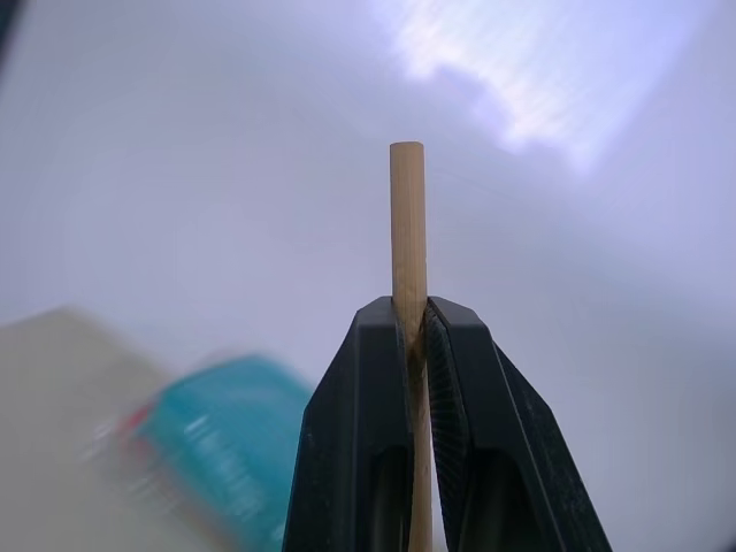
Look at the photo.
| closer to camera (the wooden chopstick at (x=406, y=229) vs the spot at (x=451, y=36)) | the wooden chopstick at (x=406, y=229) |
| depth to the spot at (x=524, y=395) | 6.9 centimeters |
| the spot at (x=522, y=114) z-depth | 53.9 centimeters |
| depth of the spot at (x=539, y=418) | 6.6 centimeters |
